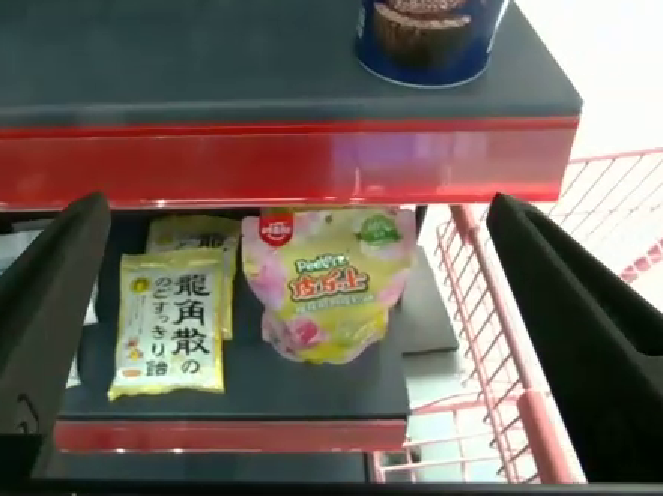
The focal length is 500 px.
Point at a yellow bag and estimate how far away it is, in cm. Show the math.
Position in the image: (167, 359)
Endpoints: (166, 253), (166, 393)
Apparent span = 393 - 253 = 140 px
Physical span ≈ 17.5 cm
Distance from the camera = focal length · physical span / apparent span = 500 · 17.5 / 140 = 62.5 cm
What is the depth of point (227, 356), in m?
0.602
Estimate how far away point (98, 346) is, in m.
0.608
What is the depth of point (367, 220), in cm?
49.0
